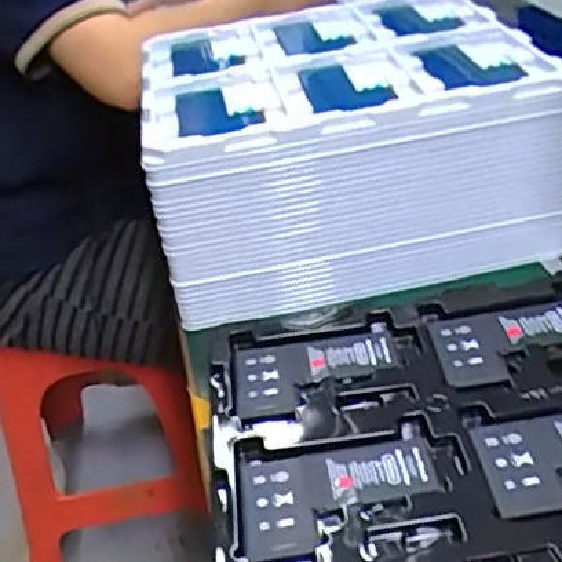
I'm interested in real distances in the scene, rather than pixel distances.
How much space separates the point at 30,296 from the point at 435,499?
2.355ft

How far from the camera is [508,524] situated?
1.234 ft

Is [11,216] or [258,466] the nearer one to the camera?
[258,466]

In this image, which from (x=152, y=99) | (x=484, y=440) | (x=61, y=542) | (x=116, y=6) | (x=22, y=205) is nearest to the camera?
(x=484, y=440)

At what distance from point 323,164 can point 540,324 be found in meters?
0.188

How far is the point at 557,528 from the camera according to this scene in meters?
0.372

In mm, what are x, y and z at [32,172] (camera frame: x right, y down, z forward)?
(-315, -137, 986)

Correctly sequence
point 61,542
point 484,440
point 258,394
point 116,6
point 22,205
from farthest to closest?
point 61,542, point 22,205, point 116,6, point 258,394, point 484,440

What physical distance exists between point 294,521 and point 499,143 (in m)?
0.323

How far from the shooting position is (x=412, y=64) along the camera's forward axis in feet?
2.067

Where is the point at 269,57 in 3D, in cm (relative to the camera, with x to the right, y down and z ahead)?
(-1.0, -20.0, 68.7)

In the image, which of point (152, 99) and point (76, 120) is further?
point (76, 120)

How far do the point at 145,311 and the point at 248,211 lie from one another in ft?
1.368

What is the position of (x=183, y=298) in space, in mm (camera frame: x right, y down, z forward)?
(-76, 13, 604)

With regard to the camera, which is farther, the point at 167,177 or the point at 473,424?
the point at 167,177

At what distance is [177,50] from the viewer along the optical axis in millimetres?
730

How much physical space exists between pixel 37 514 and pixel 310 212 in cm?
92.3

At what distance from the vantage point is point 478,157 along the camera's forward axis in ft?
1.877

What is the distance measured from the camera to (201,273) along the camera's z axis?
59.7 centimetres

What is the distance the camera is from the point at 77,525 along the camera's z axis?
4.221 ft

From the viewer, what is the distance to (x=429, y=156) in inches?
22.24

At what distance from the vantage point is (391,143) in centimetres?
55.3

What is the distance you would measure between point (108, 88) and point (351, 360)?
58.1cm
